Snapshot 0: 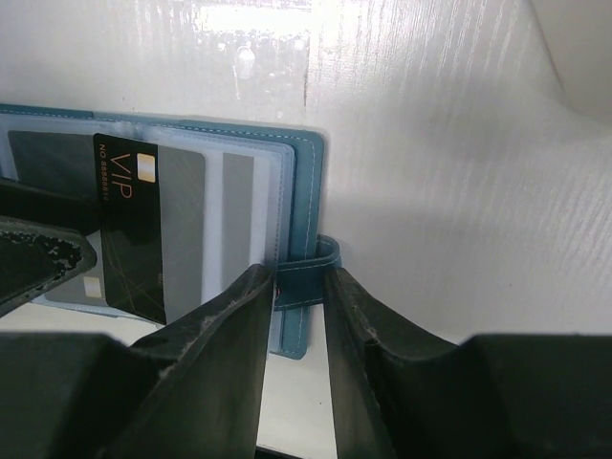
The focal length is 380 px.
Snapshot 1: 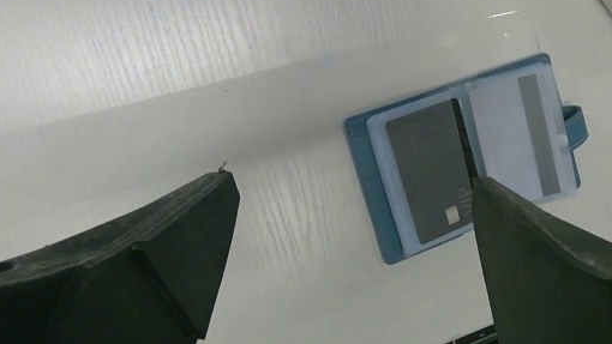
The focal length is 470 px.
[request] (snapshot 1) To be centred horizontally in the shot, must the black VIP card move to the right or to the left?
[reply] left
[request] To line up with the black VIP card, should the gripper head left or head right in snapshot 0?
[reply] left
